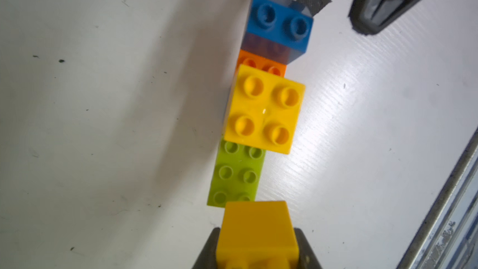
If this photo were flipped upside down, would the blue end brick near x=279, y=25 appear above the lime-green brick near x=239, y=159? No.
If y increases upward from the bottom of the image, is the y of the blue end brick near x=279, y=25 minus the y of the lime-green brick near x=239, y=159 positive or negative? Positive.
